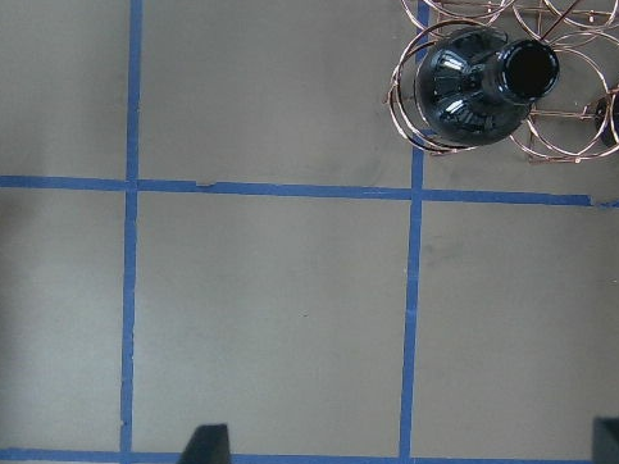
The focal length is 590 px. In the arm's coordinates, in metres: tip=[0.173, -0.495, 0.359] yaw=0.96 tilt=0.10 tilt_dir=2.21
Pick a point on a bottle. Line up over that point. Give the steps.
Bottle: pixel (472, 94)
Where the gripper would land: (365, 283)
Error right in the picture ≈ 0.055 m
Error up in the picture ≈ 0.125 m
Picture right, in the arm's axes = (cos(yaw), sin(yaw)) = (cos(0.96), sin(0.96)) = (0.574, 0.819)
Picture up, in the arm's axes = (-sin(yaw), cos(yaw)) = (-0.819, 0.574)
Move = error right · picture right + error up · picture up = 0.055 · (0.574, 0.819) + 0.125 · (-0.819, 0.574) = (-0.071, 0.117) m
Target = tip + move = (0.173, -0.495) + (-0.071, 0.117) = (0.102, -0.378) m
Distance to move = √((-0.071)² + 0.117²) = 0.137 m
Lined up already (within 0.02 m)? 0.137 ≥ 0.02, so no
